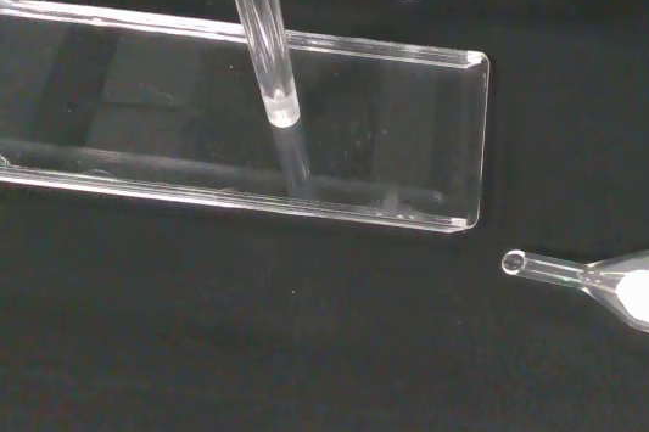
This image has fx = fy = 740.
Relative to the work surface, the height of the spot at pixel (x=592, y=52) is 0 inches.
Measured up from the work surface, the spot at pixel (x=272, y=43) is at 3 inches.
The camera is 13 inches above the work surface.
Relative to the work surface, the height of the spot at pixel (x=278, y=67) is 2 inches.
